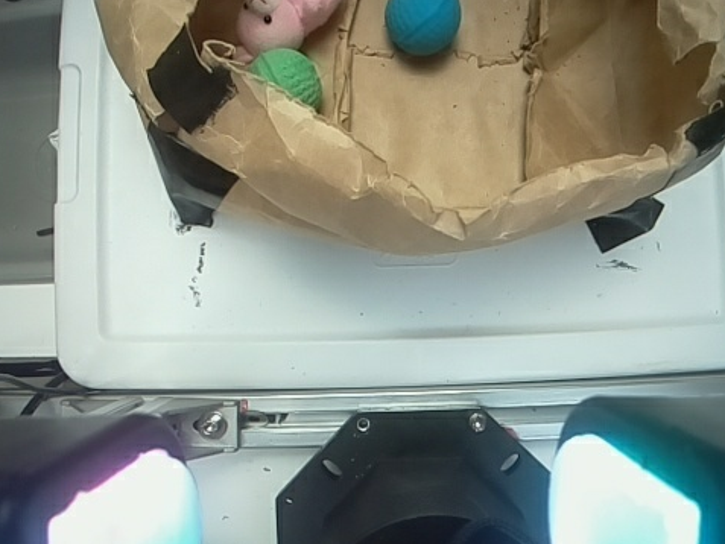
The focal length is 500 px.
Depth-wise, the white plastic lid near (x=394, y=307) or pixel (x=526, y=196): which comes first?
pixel (x=526, y=196)
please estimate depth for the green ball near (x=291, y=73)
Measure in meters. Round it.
0.25 metres
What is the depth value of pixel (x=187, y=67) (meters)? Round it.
0.16 metres
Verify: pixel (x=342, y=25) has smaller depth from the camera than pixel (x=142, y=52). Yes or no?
no
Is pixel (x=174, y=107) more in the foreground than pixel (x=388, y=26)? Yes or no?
yes
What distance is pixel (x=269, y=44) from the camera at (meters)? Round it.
0.26 metres
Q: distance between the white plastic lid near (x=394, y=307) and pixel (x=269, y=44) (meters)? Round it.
0.16 metres
